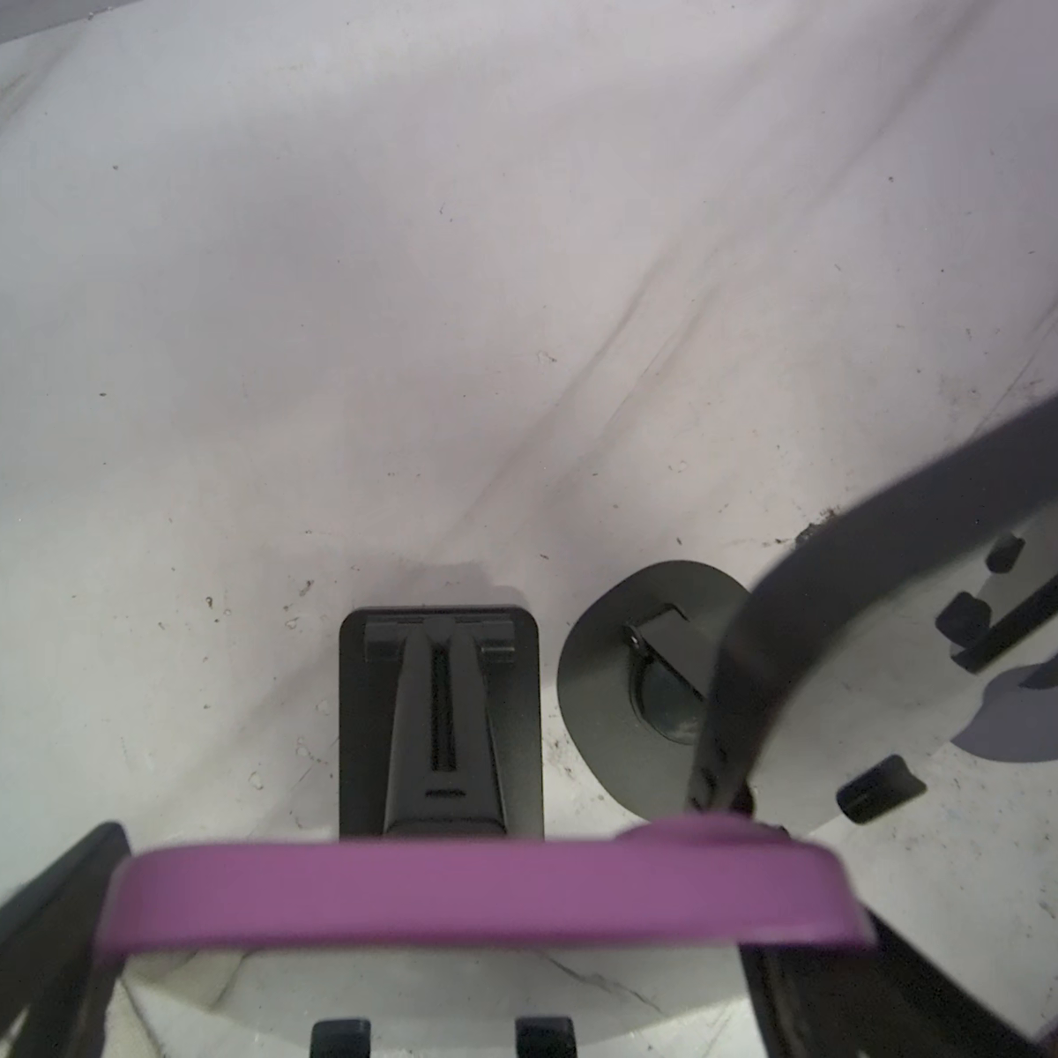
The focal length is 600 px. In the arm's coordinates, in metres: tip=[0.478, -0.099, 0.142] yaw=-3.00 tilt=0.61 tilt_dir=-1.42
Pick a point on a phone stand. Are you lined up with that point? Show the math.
Phone stand: pixel (440, 714)
Spot straight below the gripper: (443, 801)
Gap right in the image ≈ -0.001 m
Gap up in the image ≈ 0.011 m
Image right, in the arm's axes = (cos(yaw), sin(yaw)) = (cos(-3.00), sin(-3.00)) = (-0.990, -0.141)
Image up, in the arm's axes = (-sin(yaw), cos(yaw)) = (0.141, -0.990)
Move = gap right × image right + gap up × image up = -0.001 × (-0.990, -0.141) + 0.011 × (0.141, -0.990) = (0.003, -0.011) m
Goal = tip + move = (0.478, -0.099) + (0.003, -0.011) = (0.481, -0.110) m
Length of the move = √(0.003² + (-0.011)²) = 0.011 m
Lined up (within 0.02 m)? 0.011 < 0.02, so yes
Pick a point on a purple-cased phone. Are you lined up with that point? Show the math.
Purple-cased phone: pixel (478, 893)
Spot straight below the gripper: (443, 801)
Gap right in the image ≈ 0.003 m
Gap up in the image ≈ 0.015 m, ignoring height (the point only appears below the landing spot because of the viewpoint)
Image right, in the arm's axes = (cos(yaw), sin(yaw)) = (cos(-3.00), sin(-3.00)) = (-0.990, -0.141)
Image up, in the arm's axes = (-sin(yaw), cos(yaw)) = (0.141, -0.990)
Move = gap right × image right + gap up × image up = 0.003 × (-0.990, -0.141) + 0.015 × (0.141, -0.990) = (-0.001, -0.015) m
Goal = tip + move = (0.478, -0.099) + (-0.001, -0.015) = (0.477, -0.114) m
Length of the move = √((-0.001)² + (-0.015)²) = 0.015 m
Lined up (within 0.02 m)? 0.015 < 0.02, so yes
